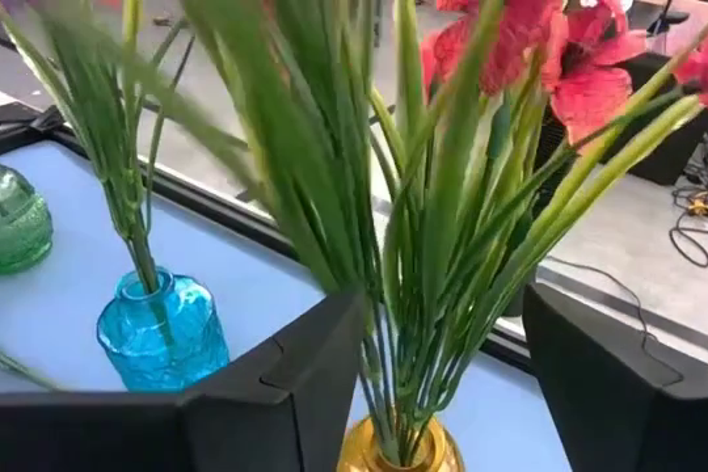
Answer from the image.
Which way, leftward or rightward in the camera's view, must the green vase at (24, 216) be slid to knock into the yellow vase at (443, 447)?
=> rightward
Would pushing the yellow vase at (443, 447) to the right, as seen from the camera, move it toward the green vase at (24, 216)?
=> no
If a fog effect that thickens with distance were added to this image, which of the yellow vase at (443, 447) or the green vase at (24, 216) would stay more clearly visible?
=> the yellow vase
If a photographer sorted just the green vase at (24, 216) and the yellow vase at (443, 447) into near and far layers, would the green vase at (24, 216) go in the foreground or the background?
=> the background
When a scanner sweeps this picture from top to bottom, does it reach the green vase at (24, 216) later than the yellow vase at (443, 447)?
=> no
